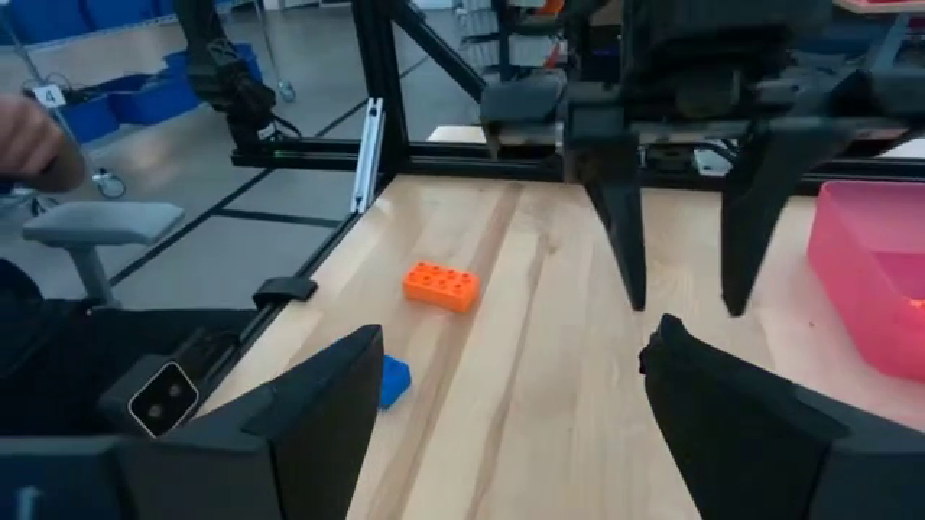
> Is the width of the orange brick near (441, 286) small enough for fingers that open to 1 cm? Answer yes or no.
no
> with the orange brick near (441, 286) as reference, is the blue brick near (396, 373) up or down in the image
down
